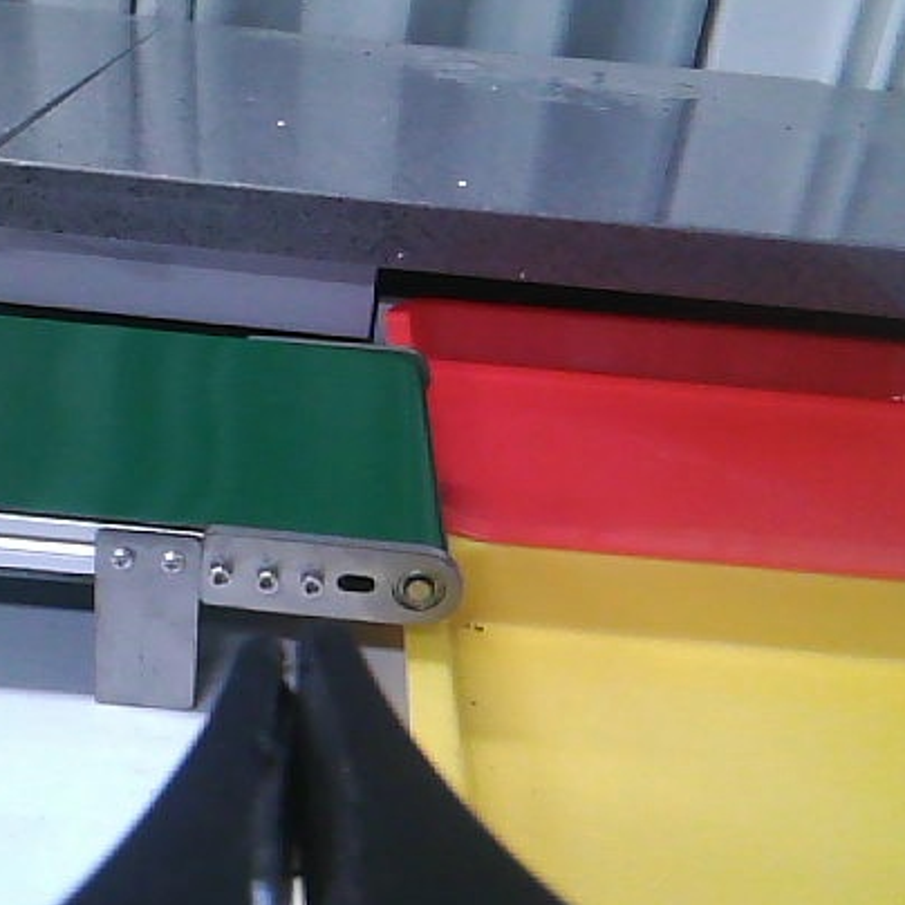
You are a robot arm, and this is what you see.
Question: Horizontal and vertical move so the jaws point at the yellow tray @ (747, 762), in m? Answer in a sentence.
Answer: The move is 0.145 m to the right and 0.162 m down.

Question: Find the distance between the yellow tray and the camera. (Unit: m) Answer in a sentence.
Answer: That's 0.362 m.

